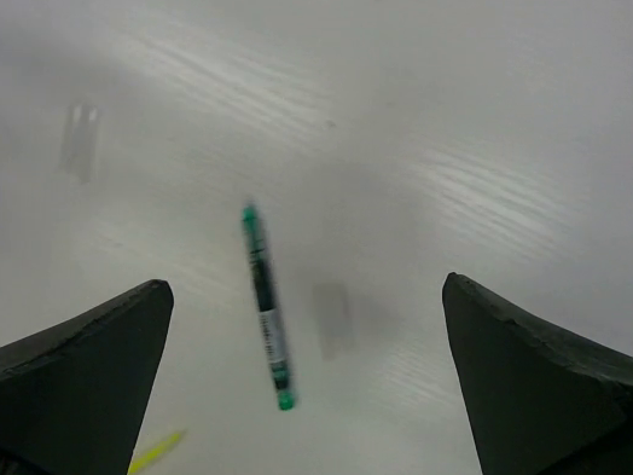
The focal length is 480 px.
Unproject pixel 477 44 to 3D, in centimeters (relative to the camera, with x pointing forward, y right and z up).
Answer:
(23.8, 8.2, 9.8)

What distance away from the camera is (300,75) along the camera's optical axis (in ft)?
0.817

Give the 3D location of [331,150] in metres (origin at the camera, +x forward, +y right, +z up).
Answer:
(0.253, 0.008, 0.046)

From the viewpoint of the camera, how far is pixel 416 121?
0.247 m

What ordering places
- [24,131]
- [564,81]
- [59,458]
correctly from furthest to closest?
[24,131]
[564,81]
[59,458]

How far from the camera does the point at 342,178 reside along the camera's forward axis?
0.836 feet

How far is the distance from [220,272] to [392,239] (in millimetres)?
97

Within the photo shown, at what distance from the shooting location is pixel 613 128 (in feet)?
0.778

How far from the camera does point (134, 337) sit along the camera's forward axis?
12.1 cm

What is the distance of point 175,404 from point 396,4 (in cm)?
25.4

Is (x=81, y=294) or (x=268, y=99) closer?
(x=268, y=99)

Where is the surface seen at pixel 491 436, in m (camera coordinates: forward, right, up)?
(0.111, 0.041, -0.046)

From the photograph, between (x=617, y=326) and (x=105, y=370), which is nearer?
(x=105, y=370)

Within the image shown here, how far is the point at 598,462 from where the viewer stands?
68 millimetres

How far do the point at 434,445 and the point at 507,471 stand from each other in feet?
0.608

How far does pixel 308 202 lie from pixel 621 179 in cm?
16.3

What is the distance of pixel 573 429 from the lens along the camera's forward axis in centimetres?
7.5

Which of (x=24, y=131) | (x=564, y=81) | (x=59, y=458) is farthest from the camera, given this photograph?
(x=24, y=131)

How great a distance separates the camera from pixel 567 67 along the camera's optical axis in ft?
0.771

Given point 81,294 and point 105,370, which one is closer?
point 105,370

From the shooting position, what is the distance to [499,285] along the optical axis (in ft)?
0.836

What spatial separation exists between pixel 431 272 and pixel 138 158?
173 mm

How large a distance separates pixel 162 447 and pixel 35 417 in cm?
23.4
